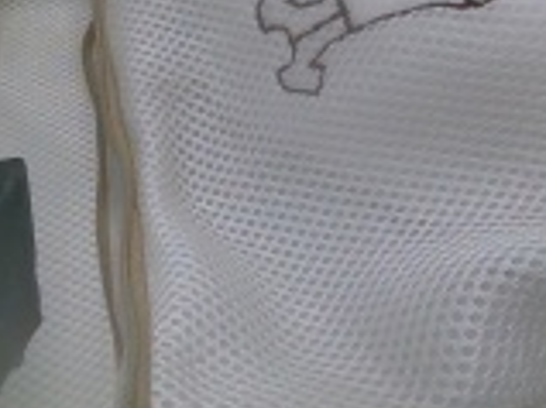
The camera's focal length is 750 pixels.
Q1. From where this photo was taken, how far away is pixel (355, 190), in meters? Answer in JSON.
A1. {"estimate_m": 0.223}

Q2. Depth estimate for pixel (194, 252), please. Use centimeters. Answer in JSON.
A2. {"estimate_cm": 21.2}

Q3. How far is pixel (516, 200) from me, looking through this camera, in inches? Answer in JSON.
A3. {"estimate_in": 8.0}

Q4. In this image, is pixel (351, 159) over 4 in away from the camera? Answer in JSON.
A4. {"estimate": true}

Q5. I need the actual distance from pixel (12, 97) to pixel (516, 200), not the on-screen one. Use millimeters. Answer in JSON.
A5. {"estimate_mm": 213}

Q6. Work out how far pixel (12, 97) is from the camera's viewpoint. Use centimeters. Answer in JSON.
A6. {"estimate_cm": 31.3}

